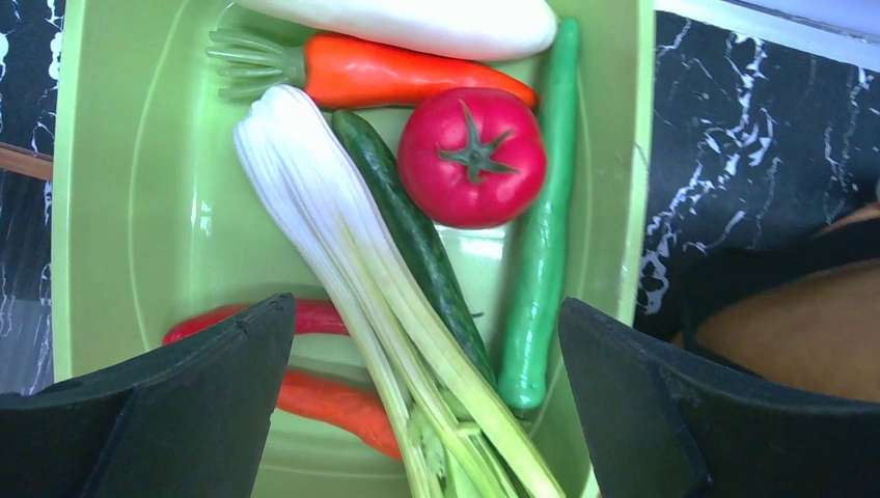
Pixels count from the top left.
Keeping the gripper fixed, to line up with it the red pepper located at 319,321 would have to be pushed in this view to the right.
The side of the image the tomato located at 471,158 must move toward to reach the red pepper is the left.
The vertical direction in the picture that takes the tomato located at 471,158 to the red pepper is down.
